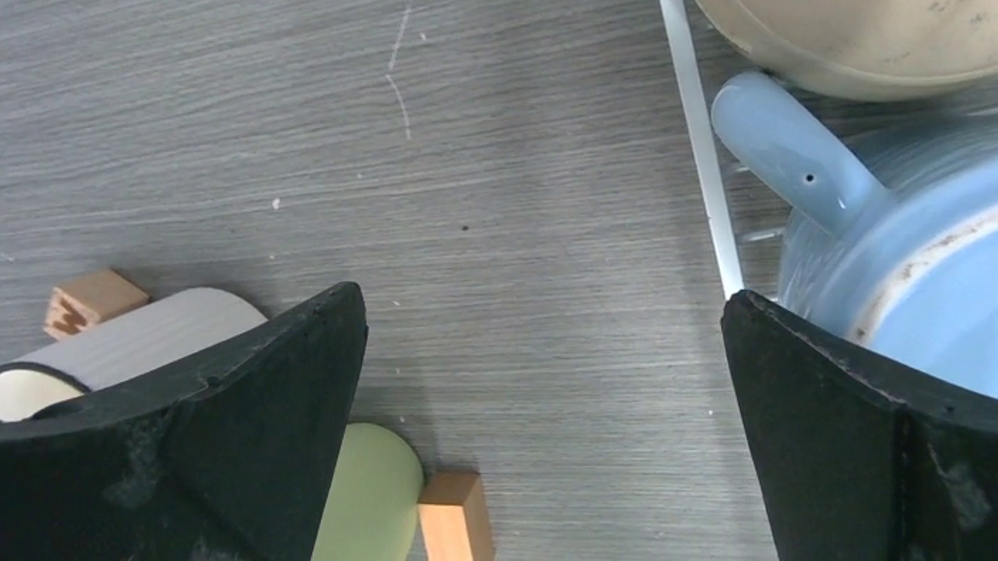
The way the light blue cup must go, vertically in the frame, to land at the wooden block at (x=454, y=524) is down.
the wooden block at (x=454, y=524) is the destination; in depth from the camera, the light blue cup goes farther
The wooden block at (x=454, y=524) lies, in relation to the light blue cup, on the left side of it in the image.
